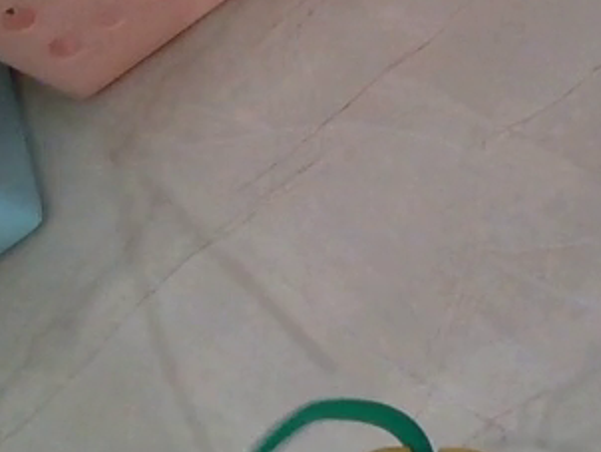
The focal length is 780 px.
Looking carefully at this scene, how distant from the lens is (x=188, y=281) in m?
0.200

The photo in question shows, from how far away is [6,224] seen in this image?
0.722 feet

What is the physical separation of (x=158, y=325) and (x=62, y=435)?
36mm

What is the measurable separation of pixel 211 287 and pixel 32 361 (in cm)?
5.7

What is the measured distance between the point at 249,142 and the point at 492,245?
72mm

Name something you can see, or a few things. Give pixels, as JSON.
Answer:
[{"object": "green cable", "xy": [321, 413]}]

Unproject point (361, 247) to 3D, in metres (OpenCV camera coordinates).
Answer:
(0.014, 0.005, 0.178)

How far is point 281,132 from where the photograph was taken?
7.83 inches

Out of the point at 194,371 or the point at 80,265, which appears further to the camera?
the point at 80,265

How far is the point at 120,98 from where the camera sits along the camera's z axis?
0.231m

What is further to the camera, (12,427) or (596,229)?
(12,427)

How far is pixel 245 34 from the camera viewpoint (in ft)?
0.705

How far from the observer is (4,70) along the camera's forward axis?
0.247 meters

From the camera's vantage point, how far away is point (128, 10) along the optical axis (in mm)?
208

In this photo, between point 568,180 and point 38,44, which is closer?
point 568,180

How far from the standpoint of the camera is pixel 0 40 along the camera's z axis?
203 mm

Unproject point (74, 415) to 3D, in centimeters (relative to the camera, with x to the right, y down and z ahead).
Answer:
(-5.5, 4.7, 20.5)

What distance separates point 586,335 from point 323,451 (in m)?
0.061
